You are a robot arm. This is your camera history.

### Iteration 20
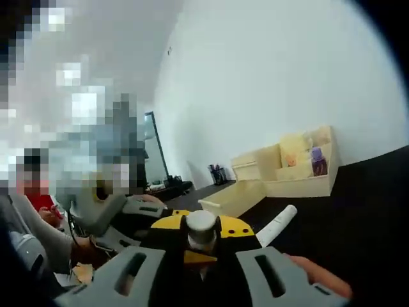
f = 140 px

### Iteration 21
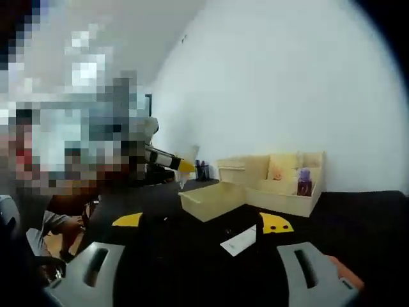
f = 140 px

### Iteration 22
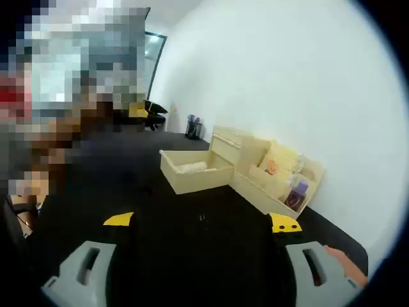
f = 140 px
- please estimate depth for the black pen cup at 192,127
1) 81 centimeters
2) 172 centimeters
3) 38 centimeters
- 1
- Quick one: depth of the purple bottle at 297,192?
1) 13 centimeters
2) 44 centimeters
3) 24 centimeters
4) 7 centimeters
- 3
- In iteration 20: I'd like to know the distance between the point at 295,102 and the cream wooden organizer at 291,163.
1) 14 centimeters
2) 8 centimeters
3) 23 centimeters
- 3
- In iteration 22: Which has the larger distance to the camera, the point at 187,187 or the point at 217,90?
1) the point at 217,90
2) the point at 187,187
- 1
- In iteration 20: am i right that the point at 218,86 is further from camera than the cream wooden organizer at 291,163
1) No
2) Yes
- 2
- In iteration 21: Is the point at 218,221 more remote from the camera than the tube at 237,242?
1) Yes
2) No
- 1
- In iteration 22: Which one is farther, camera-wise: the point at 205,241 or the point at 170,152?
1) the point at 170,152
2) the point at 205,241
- 1
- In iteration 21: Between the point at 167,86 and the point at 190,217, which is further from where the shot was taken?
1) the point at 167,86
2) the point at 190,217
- 1
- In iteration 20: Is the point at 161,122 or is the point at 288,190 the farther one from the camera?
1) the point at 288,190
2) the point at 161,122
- 2
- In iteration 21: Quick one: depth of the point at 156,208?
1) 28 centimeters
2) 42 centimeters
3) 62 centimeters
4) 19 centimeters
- 2
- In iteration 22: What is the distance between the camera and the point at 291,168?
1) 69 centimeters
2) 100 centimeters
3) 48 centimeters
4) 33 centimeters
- 4
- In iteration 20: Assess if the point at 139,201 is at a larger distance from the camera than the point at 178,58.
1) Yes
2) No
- 2
